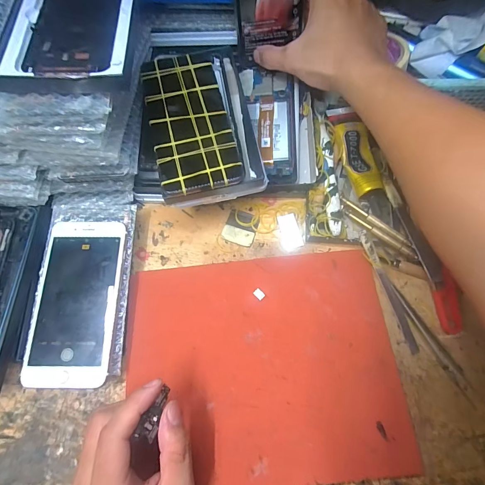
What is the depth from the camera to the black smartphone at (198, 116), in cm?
30.6
